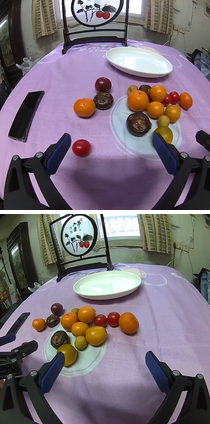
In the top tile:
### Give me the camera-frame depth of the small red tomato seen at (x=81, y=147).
13.6 centimeters

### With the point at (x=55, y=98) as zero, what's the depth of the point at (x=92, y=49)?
20.2 centimeters

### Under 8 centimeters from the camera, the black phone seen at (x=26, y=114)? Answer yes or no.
no

